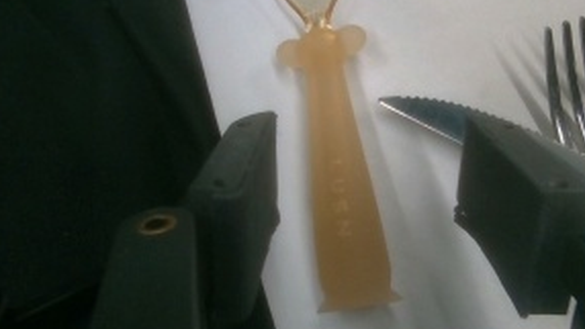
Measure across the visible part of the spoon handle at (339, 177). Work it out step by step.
Real size ≈ 8.1 cm
Opposite edges: (320, 30), (356, 308)
Apparent size = √((356 - 320)² + (308 - 30)²) = 280 px
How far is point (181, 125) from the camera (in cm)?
14.6
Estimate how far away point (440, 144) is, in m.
0.13
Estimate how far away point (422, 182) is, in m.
0.13
